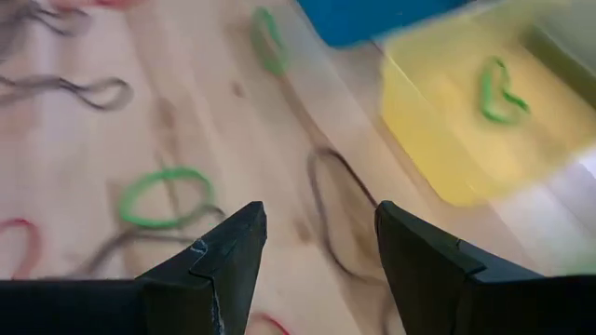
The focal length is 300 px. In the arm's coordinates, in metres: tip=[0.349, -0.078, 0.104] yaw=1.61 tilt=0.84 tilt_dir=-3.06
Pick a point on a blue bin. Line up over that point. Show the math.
Blue bin: at (348, 21)
Going straight down, the gripper lands at: (319, 267)
Error right in the image: about 0.033 m
Error up in the image: about 0.209 m
Image right, in the arm's axes = (cos(yaw), sin(yaw)) = (cos(1.61), sin(1.61)) = (-0.039, 0.999)
Image up, in the arm's axes = (-sin(yaw), cos(yaw)) = (-0.999, -0.039)
Move = error right * image right + error up * image up = 0.033 * (-0.039, 0.999) + 0.209 * (-0.999, -0.039) = (-0.210, 0.025) m
Goal = tip + move = (0.349, -0.078) + (-0.210, 0.025) = (0.139, -0.053) m
Length of the move = sqrt((-0.210)^2 + 0.025^2) = 0.211 m
Already lined up (within 0.02 m)? 0.211 >= 0.02, so no
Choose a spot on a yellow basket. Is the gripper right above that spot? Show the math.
Yellow basket: at (468, 170)
Going straight down, the gripper lands at: (319, 267)
Error right in the image: about 0.088 m
Error up in the image: about 0.045 m
Image right, in the arm's axes = (cos(yaw), sin(yaw)) = (cos(1.61), sin(1.61)) = (-0.039, 0.999)
Image up, in the arm's axes = (-sin(yaw), cos(yaw)) = (-0.999, -0.039)
Move = error right * image right + error up * image up = 0.088 * (-0.039, 0.999) + 0.045 * (-0.999, -0.039) = (-0.048, 0.086) m
Goal = tip + move = (0.349, -0.078) + (-0.048, 0.086) = (0.301, 0.008) m
Length of the move = sqrt((-0.048)^2 + 0.086^2) = 0.098 m
Lined up (within 0.02 m)? 0.098 >= 0.02, so no
